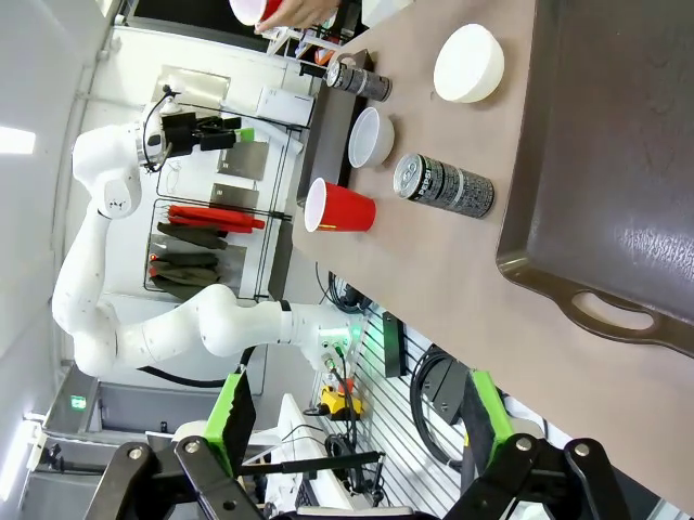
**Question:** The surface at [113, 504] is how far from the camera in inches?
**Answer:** 2.9 in

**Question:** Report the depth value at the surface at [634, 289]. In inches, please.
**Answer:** 10.6 in

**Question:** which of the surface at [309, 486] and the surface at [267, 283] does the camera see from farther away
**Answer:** the surface at [267, 283]

